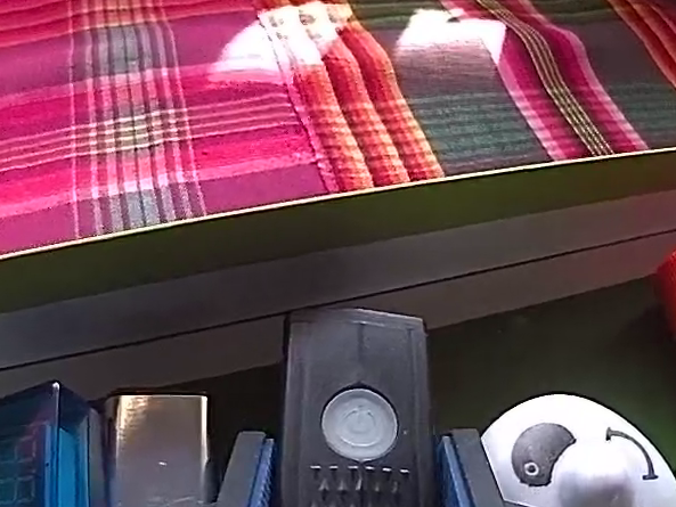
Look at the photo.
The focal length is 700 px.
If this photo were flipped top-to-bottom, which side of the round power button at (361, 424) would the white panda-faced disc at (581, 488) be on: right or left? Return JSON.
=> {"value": "right"}
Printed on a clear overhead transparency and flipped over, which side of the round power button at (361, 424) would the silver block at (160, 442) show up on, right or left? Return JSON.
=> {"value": "right"}
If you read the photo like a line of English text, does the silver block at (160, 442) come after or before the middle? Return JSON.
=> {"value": "before"}
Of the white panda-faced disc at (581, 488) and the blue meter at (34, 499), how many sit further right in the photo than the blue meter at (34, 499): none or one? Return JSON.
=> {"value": "one"}
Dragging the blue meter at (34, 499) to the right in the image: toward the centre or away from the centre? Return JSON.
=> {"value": "toward the centre"}
